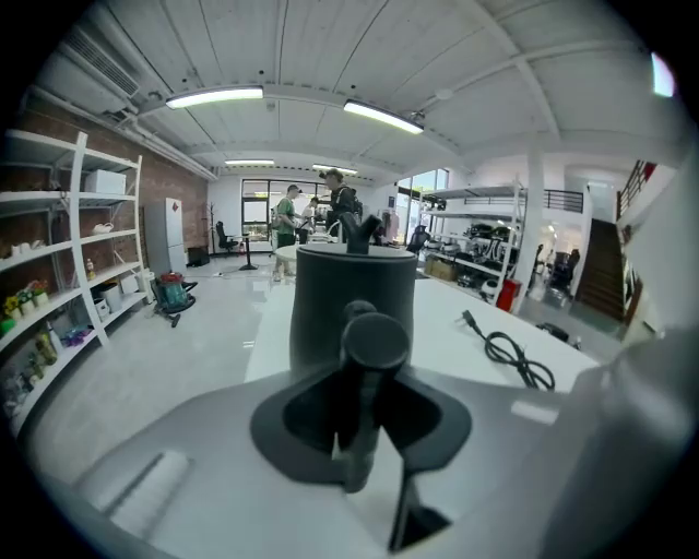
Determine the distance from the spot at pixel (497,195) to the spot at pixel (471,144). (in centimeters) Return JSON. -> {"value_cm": 119.4}
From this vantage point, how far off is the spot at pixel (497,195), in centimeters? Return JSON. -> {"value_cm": 211.0}
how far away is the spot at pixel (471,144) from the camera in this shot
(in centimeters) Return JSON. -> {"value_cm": 223.1}
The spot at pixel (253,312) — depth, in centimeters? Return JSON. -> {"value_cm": 173.7}
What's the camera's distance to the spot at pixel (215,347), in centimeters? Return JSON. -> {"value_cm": 112.3}
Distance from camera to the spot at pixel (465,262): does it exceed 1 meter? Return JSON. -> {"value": true}
